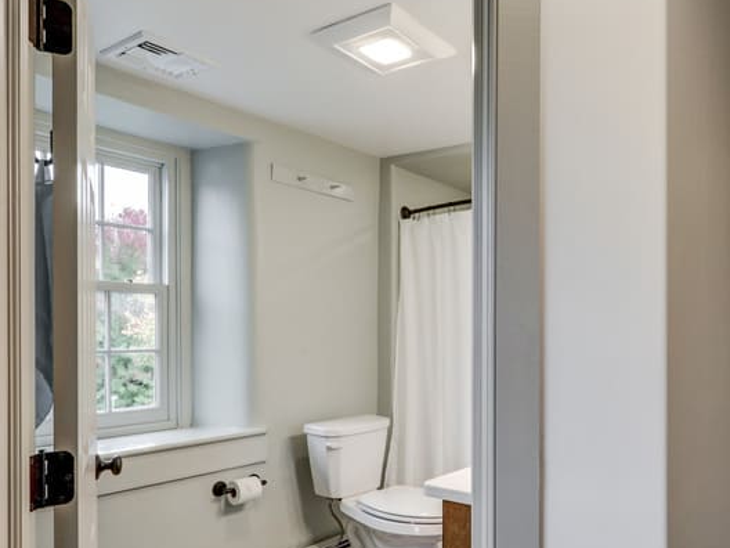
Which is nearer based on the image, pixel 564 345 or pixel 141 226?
pixel 564 345

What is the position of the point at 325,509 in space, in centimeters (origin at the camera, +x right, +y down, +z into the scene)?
(-20, 122, 319)

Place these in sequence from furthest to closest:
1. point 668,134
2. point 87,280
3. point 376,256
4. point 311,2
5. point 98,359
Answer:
point 376,256, point 98,359, point 311,2, point 87,280, point 668,134

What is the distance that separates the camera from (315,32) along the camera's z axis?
2.16 m

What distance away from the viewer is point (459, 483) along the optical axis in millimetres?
1623

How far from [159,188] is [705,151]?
2.53 meters

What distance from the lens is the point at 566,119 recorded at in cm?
109

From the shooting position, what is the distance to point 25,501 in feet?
3.20

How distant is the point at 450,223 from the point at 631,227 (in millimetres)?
2225

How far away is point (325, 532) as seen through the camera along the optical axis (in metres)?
3.18

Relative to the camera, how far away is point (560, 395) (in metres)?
1.05

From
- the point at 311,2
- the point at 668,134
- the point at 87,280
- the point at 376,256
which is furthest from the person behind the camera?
the point at 376,256

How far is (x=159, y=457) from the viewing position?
2.57 m

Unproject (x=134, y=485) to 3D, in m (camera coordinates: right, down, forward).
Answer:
(-0.86, 0.81, 2.48)

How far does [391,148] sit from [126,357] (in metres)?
1.66

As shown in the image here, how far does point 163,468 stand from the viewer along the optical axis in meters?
2.58

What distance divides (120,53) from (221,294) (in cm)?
110

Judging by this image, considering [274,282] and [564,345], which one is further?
[274,282]

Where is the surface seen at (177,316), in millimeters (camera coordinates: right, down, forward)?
(-861, 211, 3108)

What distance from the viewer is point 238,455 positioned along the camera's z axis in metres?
2.84

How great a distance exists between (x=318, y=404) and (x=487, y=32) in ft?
8.04

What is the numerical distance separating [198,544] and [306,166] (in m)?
1.81

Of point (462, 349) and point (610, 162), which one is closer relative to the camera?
point (610, 162)
